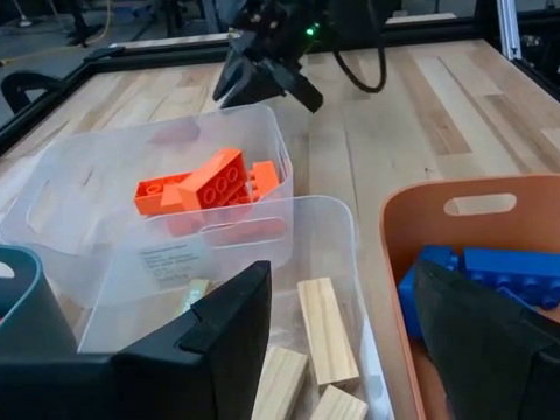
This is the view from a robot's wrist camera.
> how far ahead of the gripper tips is the blue block at pixel (532,273) along its axis
Give it in millimeters.
I'd say 110 mm.
> After a 430 mm push forward along its pointing axis, is the end effector still shy of the orange block at pixel (214,182)? (yes/no)
No.
> Should the end effector go left or right so it's aligned with the blue block at pixel (532,273)?
Easy: right.
> I need to line up with the orange block at pixel (214,182). How far sideways? Give it in millimeters.
Looks like 86 mm to the left.
